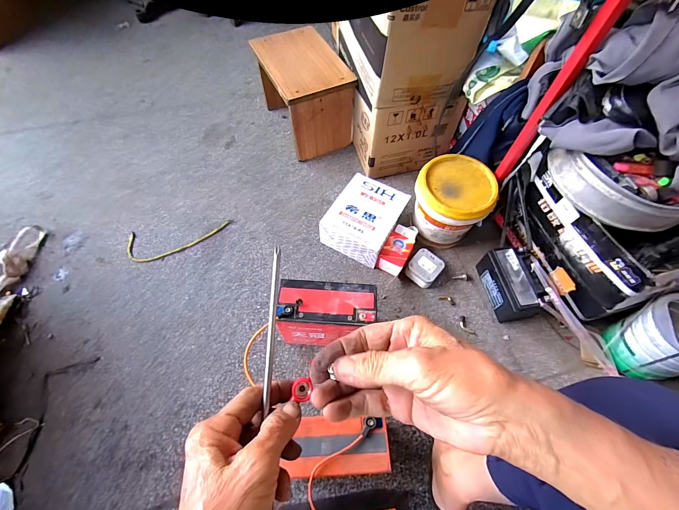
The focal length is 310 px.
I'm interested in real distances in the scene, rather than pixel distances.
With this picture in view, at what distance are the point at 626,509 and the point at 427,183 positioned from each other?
59.6 cm

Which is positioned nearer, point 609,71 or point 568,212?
point 609,71

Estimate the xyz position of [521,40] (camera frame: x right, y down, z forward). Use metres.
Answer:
(0.327, -0.386, 0.553)

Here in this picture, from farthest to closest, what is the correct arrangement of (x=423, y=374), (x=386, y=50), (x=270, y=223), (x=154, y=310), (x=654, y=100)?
(x=270, y=223) > (x=154, y=310) > (x=386, y=50) > (x=654, y=100) > (x=423, y=374)

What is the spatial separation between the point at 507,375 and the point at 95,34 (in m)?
1.803

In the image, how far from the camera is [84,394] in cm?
61.5

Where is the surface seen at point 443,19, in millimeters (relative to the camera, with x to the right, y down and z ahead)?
(188, -427, 556)

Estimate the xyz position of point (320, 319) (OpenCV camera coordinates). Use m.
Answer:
(-0.032, 0.112, 0.534)

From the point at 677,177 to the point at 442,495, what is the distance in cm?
61.1

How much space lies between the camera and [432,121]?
76.4 cm

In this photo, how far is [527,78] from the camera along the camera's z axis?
58.1 centimetres

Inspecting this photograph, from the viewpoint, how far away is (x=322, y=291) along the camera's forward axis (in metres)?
0.554

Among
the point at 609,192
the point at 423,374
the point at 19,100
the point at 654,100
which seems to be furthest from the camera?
the point at 19,100

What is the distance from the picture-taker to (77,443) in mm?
573

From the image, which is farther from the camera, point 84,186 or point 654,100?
point 84,186

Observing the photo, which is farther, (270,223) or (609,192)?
(270,223)

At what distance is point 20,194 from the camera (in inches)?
34.03

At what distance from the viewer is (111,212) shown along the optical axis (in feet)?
2.732

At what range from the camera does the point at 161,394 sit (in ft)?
2.053

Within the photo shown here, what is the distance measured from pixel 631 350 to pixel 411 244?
47.4 cm

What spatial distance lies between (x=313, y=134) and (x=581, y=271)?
72.3 centimetres

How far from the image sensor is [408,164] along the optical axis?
88.6 centimetres

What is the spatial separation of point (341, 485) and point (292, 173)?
0.762 meters
